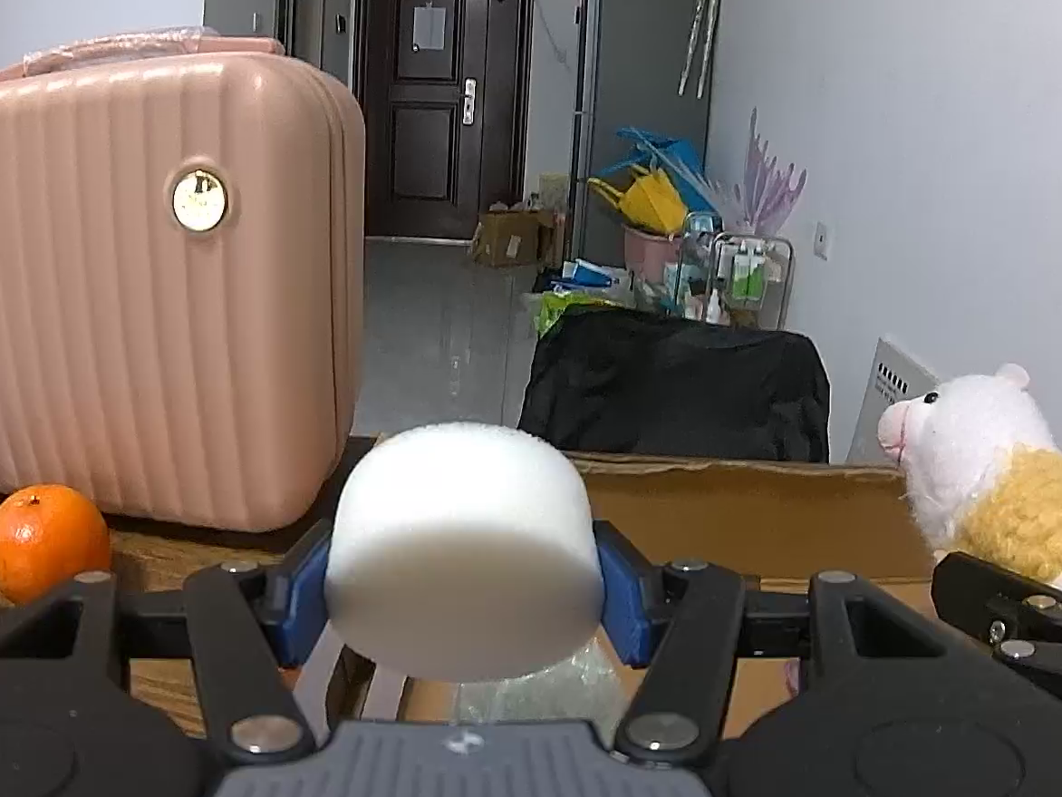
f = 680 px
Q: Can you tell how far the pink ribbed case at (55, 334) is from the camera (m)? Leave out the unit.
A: 0.283
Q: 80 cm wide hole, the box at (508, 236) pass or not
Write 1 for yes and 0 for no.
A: 1
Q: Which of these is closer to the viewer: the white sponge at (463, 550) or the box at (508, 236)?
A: white sponge
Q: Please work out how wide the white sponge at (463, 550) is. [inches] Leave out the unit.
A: 2.0
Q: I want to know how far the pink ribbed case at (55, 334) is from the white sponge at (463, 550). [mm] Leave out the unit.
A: 261
